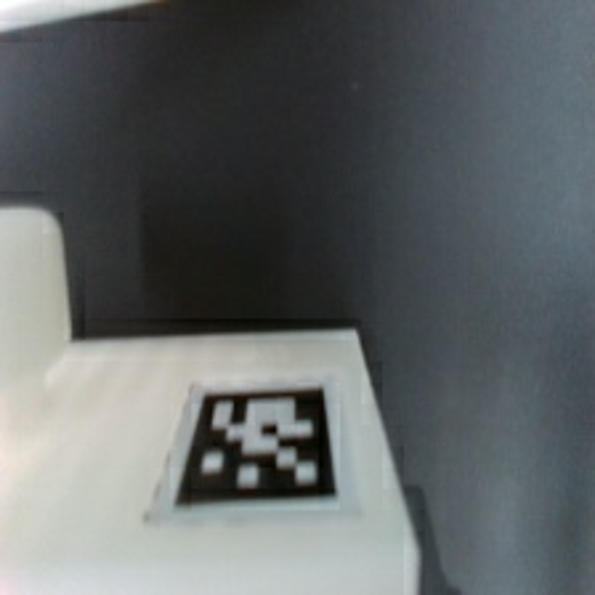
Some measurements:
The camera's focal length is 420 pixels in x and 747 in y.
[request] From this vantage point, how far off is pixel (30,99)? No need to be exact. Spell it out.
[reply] Eight centimetres
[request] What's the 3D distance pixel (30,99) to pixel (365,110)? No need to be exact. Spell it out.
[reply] Six centimetres
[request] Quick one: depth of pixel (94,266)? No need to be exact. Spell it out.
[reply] Eight centimetres
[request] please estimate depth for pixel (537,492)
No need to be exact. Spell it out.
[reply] Nine centimetres
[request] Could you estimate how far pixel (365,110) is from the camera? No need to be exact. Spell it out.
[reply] Eight centimetres
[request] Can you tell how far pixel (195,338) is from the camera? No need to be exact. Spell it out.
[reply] Eight centimetres
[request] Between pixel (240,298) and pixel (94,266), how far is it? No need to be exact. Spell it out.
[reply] Three centimetres
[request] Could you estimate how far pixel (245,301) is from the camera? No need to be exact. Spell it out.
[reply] Eight centimetres
